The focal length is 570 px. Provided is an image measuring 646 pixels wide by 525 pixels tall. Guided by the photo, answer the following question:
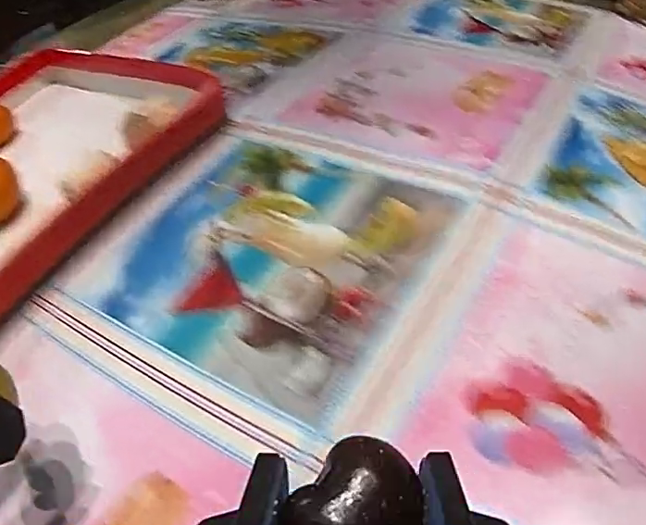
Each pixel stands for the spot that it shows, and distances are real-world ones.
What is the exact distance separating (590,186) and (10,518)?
277 millimetres

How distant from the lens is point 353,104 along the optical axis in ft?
1.030

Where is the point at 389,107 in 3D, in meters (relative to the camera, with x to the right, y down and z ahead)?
(0.036, -0.086, 0.307)

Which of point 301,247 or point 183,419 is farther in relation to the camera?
point 301,247

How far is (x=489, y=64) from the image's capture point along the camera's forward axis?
33.7cm

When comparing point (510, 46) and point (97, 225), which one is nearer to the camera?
point (97, 225)

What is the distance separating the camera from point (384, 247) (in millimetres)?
229

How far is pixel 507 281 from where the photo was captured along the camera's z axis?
0.685 feet

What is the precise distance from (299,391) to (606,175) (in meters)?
0.180

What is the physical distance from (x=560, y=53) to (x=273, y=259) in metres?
0.259

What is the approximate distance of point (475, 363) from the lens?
0.606 ft

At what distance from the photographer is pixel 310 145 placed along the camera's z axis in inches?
11.29

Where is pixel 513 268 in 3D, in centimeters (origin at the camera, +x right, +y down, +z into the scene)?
(7.4, 0.1, 21.3)

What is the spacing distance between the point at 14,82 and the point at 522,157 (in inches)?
14.05

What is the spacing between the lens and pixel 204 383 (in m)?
0.192

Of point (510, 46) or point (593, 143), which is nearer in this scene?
point (593, 143)

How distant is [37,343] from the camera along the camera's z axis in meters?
0.215

